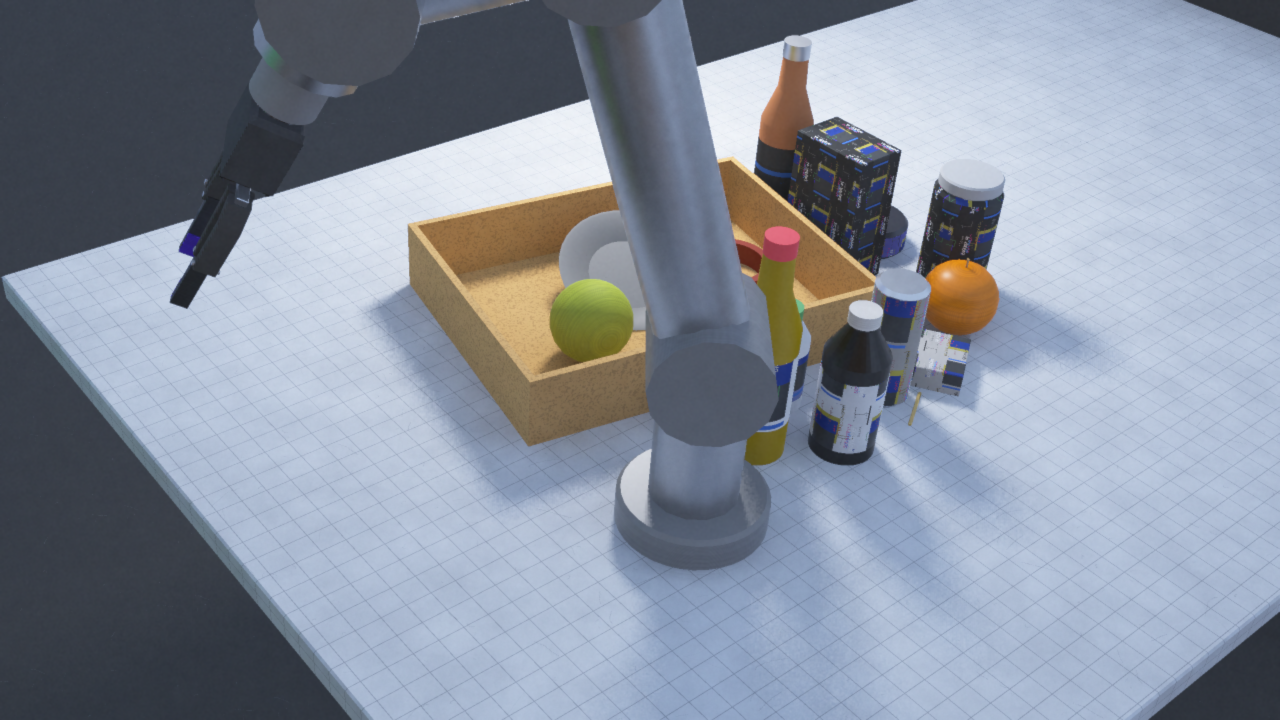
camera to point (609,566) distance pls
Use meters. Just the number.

1.22

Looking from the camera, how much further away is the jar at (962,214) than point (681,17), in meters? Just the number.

0.53

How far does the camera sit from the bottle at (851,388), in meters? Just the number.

1.30

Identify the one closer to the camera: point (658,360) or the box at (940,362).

point (658,360)

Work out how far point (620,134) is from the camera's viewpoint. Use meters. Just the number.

1.02

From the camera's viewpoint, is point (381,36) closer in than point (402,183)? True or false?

True

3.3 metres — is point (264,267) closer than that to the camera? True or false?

True

